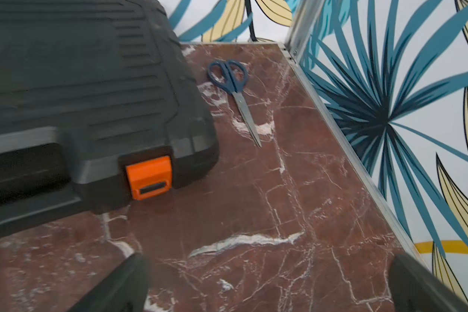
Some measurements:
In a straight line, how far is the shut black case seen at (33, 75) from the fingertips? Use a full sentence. The separation between the fingertips and the shut black case measures 28.1cm.
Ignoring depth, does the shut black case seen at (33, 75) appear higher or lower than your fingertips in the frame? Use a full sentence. In the frame, the shut black case seen at (33, 75) appears higher than the fingertips.
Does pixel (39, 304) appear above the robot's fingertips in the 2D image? No.
